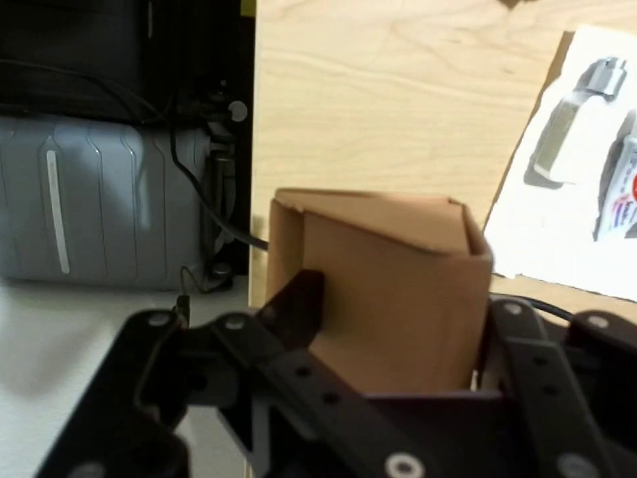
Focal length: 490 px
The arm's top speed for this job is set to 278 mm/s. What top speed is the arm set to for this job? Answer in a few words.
278 mm/s
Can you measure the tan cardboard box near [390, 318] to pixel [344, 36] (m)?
0.209 meters
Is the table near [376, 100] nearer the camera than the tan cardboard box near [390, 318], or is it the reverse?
The tan cardboard box
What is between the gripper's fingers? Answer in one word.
Box
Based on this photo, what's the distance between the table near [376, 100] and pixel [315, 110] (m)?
0.040 meters
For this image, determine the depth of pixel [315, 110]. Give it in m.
0.314 meters
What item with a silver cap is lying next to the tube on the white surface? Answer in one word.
Bottle
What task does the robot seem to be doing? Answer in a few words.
Handling a cardboard box
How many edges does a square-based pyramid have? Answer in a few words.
Eight edges
